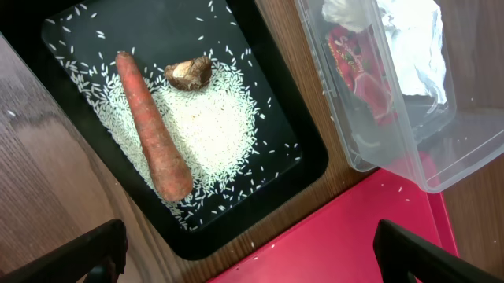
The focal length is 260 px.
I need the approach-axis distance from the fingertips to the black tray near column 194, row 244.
Approx. 12.3cm.
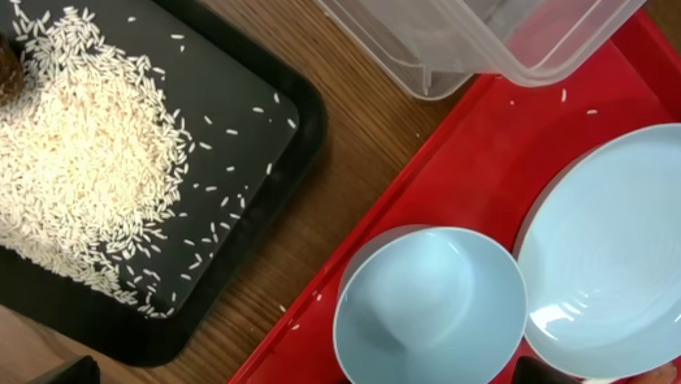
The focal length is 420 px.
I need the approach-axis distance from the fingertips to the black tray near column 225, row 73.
Approx. 18.2cm.
